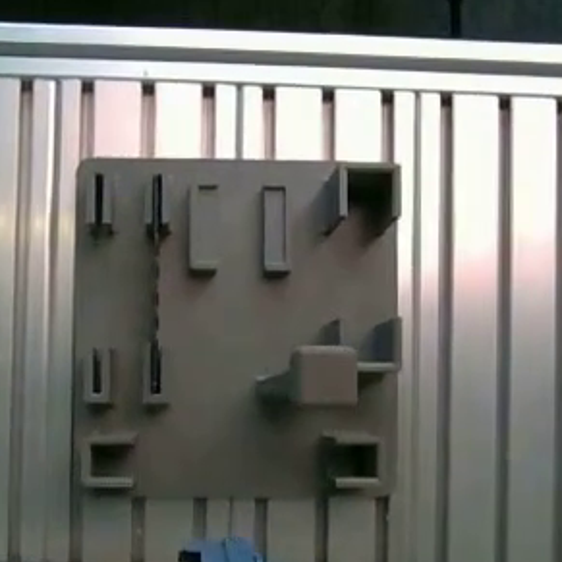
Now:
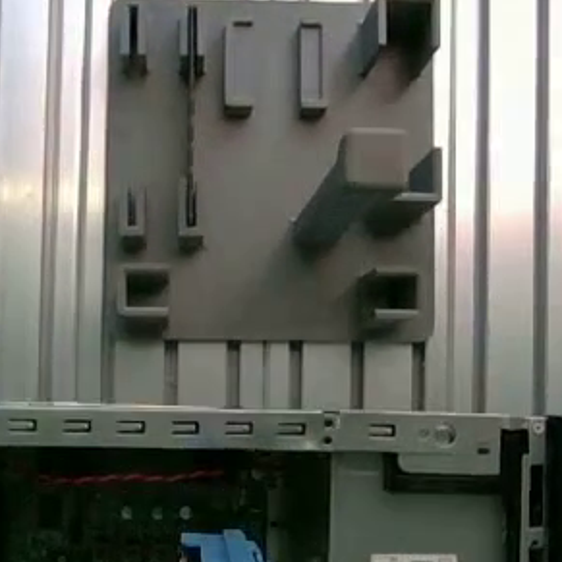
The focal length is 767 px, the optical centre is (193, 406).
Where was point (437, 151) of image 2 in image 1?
[397, 317]
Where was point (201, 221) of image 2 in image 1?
[166, 385]
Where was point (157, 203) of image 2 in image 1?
[122, 367]
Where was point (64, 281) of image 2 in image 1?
[33, 438]
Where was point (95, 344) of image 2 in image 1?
[64, 500]
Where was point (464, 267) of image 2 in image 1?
[427, 421]
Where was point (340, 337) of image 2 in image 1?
[304, 494]
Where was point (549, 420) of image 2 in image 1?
out of view
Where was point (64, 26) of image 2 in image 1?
[33, 184]
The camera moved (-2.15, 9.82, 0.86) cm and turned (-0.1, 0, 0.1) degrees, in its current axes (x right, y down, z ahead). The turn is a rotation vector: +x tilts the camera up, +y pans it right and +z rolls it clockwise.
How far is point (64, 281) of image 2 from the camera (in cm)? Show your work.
In image 1: (33, 438)
Lens distortion: small
Without the rotation = (33, 438) rotated by (0.1, 0, -0.1) degrees = (33, 437)
Shift in y = 437 - 281 = 156 px
Pixels from centre = 437 - 406 = 31 px
Depth = (focal length · move down - pixels from centre · move ahead) / shift = (767 · 9.82 - 31 · 0.86) / 156 = (7531.94 - 26.66) / 156 = 7505.28 / 156 = 48.1 cm
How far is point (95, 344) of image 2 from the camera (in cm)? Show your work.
In image 1: (64, 500)
Lens distortion: small
Without the rotation = (64, 500) rotated by (0.1, 0, -0.1) degrees = (64, 499)
Shift in y = 499 - 344 = 155 px
Pixels from centre = 499 - 406 = 93 px
Depth = (focal length · move down - pixels from centre · move ahead) / shift = (767 · 9.82 - 93 · 0.86) / 155 = (7531.94 - 79.98) / 155 = 7451.96 / 155 = 48.1 cm
